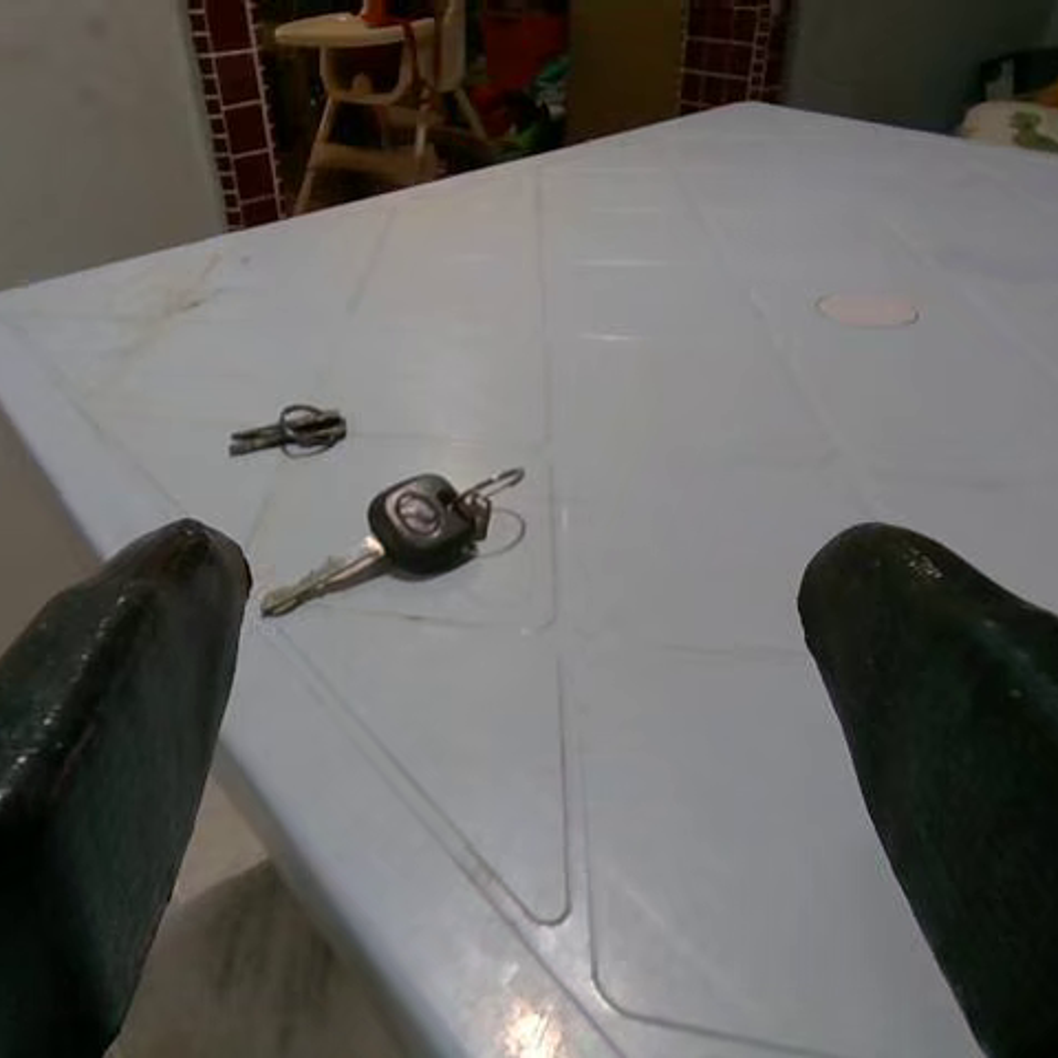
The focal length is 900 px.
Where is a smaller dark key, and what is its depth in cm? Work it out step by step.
Pixel: (419, 523)
Opposite edges: (400, 484), (446, 570)
Size in pixels = √((446 − 400)² + (570 − 484)²) = 98 px
Real size ≈ 3.6 cm
Distance = focal length × real size / size in pixels = 900 × 3.6 / 98 = 33.1 cm
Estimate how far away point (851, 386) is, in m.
0.402
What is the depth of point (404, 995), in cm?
18.8
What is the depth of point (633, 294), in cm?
50.9
